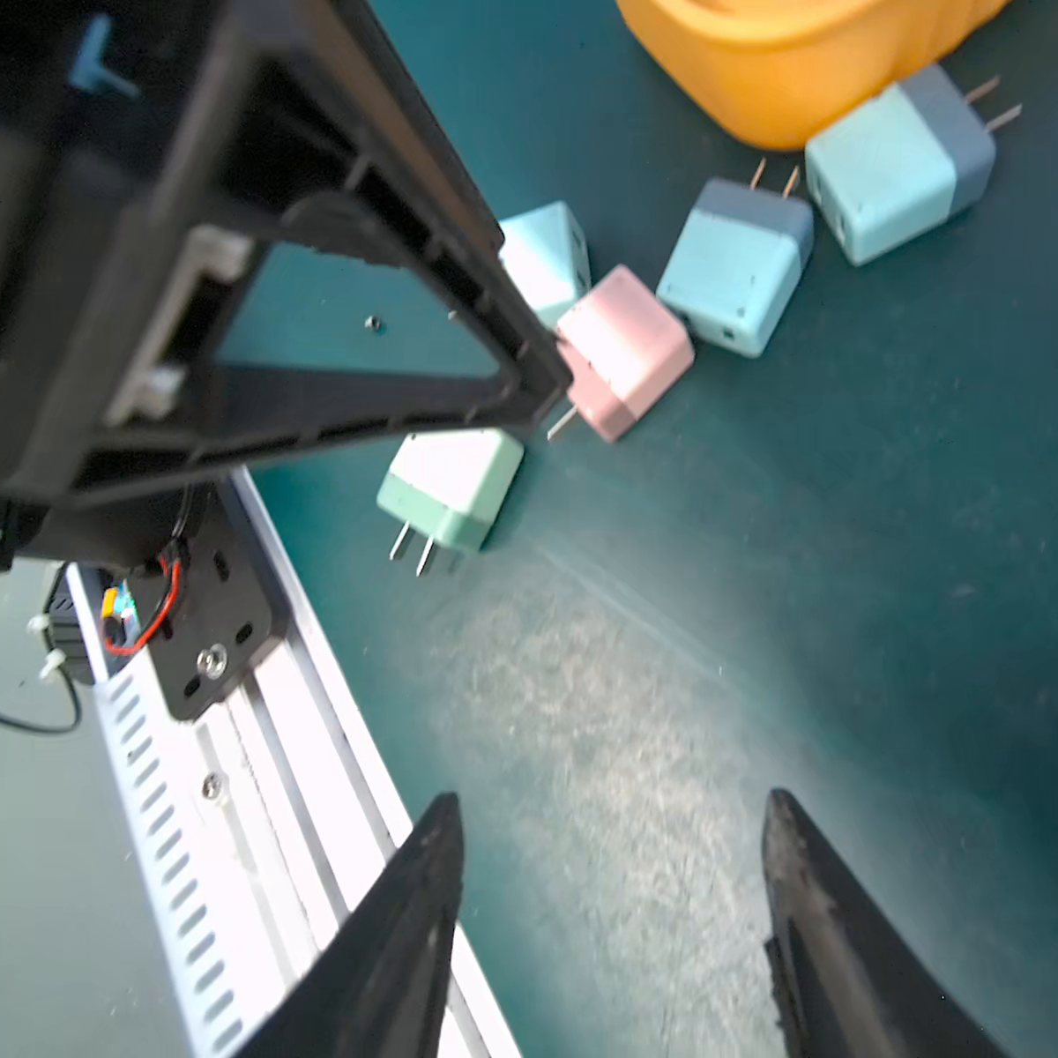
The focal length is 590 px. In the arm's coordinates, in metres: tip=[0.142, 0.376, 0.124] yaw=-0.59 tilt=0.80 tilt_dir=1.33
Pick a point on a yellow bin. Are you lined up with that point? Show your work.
Yellow bin: at (778, 63)
Going straight down, the gripper lands at: (727, 765)
Offset right in the picture ≈ 0.034 m
Offset up in the picture ≈ 0.195 m
Picture right, in the arm's axes = (cos(yaw), sin(yaw)) = (cos(-0.59), sin(-0.59)) = (0.831, -0.556)
Picture up, in the arm's axes = (-sin(yaw), cos(yaw)) = (0.556, 0.831)
Move = offset right * picture right + offset up * picture up = 0.034 * (0.831, -0.556) + 0.195 * (0.556, 0.831) = (0.137, 0.143) m
Target = tip + move = (0.142, 0.376) + (0.137, 0.143) = (0.279, 0.519) m
Length of the move = sqrt(0.137^2 + 0.143^2) = 0.198 m
Lined up (within 0.02 m)? 0.198 >= 0.02, so no
